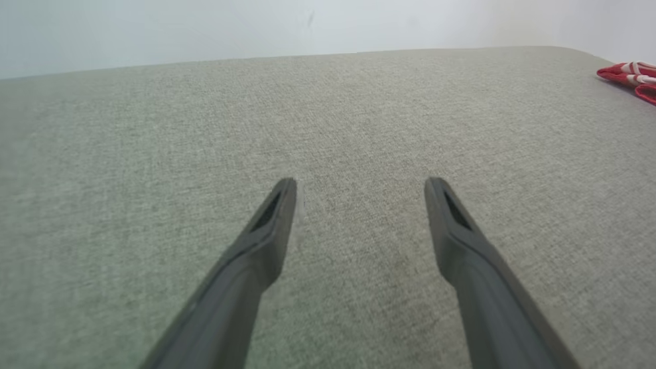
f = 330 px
camera depth of the spot at (62,332): 10 centimeters.
the spot at (255,70) depth estimate: 26 centimeters.
more distant: the spot at (278,260) or the spot at (623,195): The spot at (623,195).
